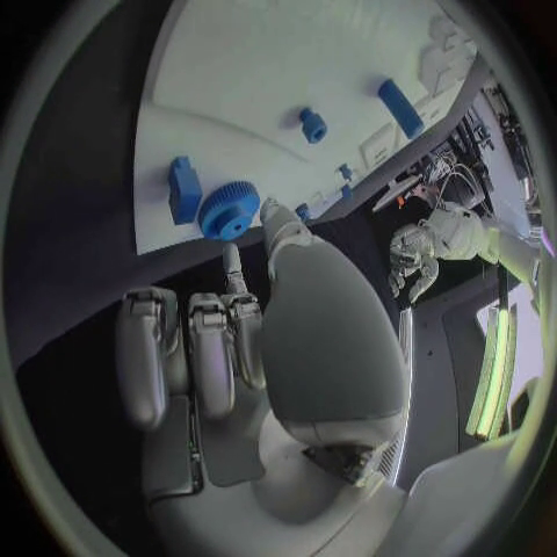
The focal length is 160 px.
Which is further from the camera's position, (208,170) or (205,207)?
(205,207)

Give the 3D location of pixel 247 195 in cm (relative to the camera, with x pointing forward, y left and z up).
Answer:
(11.7, 2.1, 5.3)

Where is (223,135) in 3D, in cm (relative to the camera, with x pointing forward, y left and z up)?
(6.9, 2.8, 6.2)

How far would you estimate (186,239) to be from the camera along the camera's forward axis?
14.4cm

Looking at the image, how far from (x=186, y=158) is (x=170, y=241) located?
0.082m

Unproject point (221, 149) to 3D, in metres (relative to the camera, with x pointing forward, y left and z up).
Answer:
(0.077, 0.031, 0.060)

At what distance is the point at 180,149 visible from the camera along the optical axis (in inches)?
2.54

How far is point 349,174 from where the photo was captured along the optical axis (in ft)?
0.620

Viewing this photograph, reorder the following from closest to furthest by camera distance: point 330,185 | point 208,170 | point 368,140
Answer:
point 208,170, point 368,140, point 330,185

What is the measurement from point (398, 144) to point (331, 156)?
0.181 meters

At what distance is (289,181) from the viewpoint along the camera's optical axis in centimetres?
15.6

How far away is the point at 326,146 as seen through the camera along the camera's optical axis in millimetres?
123

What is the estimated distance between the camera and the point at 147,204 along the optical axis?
80mm

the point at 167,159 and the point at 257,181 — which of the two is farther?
the point at 257,181

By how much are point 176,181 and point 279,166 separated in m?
0.086

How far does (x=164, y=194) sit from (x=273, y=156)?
0.080 metres

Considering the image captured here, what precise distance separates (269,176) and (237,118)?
72 millimetres

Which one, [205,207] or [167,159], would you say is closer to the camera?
[167,159]

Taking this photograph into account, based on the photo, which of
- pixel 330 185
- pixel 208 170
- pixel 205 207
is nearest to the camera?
pixel 208 170

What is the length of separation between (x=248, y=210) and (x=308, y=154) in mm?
68

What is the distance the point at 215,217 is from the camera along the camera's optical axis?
119 mm

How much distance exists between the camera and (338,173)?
204 mm

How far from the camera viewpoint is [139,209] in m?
0.078
